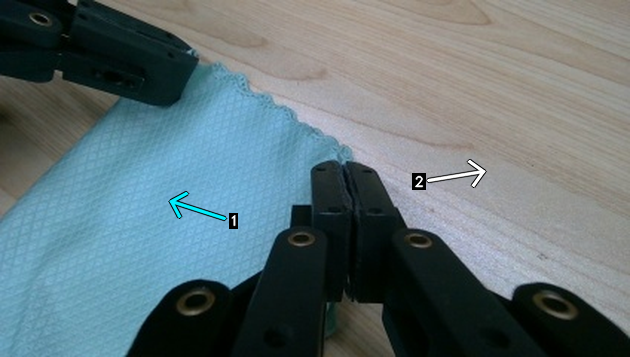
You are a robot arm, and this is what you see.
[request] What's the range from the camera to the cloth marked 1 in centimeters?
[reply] 11.2
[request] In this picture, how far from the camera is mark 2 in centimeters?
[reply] 11.5
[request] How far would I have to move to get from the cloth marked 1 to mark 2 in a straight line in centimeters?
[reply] 11.1
